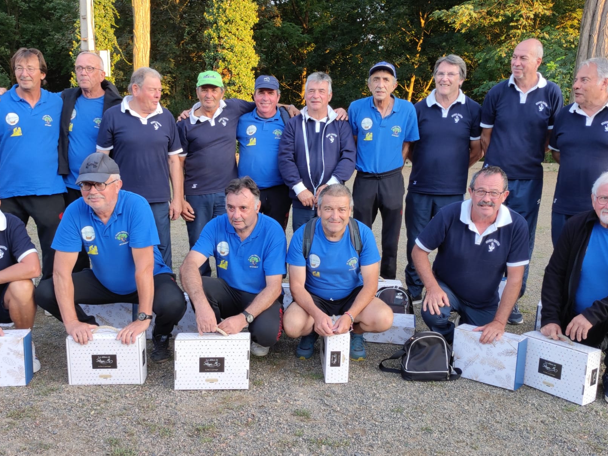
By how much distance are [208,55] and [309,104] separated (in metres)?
14.9

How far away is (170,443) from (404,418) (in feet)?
4.51

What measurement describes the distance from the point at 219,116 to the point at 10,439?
10.3 ft

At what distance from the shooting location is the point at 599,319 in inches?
146

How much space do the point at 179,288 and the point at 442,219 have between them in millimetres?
2033

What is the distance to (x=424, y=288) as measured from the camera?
596 centimetres

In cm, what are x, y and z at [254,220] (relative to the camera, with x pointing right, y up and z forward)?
(-36, 6, 414)

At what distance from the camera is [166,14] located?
23.8 meters

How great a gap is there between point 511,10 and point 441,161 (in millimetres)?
15243

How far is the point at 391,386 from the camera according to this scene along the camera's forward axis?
3872mm

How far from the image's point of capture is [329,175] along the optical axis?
5.05 m

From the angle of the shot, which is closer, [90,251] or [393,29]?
[90,251]

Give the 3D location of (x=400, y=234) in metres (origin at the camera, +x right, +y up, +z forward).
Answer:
(1.56, -0.10, 9.22)

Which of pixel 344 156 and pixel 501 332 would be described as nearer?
pixel 501 332

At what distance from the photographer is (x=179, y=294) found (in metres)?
4.15

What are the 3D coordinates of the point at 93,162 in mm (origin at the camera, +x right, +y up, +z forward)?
(-1426, 445, 3837)

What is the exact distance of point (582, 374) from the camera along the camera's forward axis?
11.7 ft

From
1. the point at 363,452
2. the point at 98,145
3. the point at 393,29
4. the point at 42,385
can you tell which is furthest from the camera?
the point at 393,29

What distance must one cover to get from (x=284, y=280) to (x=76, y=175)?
235 centimetres

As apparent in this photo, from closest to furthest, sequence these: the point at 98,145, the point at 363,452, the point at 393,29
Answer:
the point at 363,452 → the point at 98,145 → the point at 393,29

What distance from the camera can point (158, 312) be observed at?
4071 mm

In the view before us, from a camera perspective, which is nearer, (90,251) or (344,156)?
(90,251)

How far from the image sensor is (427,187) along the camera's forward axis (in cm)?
527
